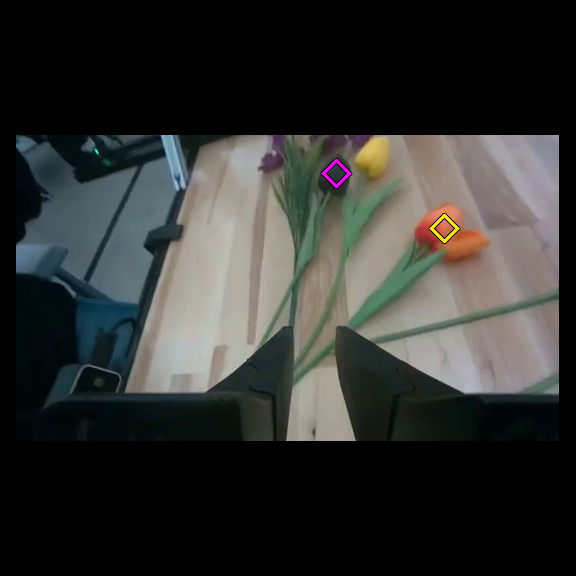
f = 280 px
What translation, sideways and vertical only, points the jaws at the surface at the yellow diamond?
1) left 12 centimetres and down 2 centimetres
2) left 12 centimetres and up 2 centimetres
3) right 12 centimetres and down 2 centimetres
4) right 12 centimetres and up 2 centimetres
4
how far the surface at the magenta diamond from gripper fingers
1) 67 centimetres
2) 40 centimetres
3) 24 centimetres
3
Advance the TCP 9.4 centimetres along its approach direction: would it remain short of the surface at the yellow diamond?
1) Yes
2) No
1
